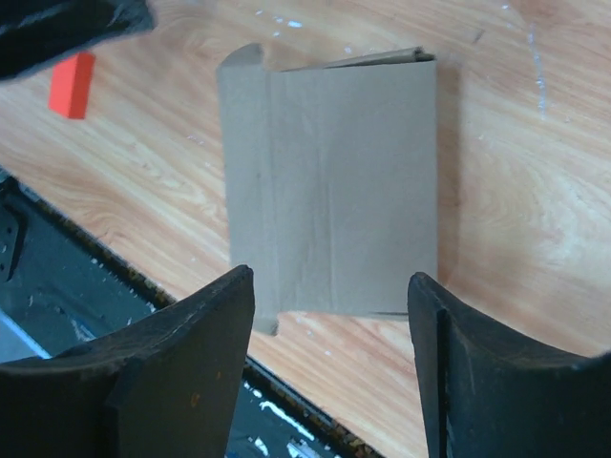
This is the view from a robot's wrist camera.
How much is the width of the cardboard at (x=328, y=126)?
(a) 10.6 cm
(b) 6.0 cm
(a) 10.6 cm
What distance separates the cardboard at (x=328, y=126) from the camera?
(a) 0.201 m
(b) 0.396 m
(a) 0.201 m
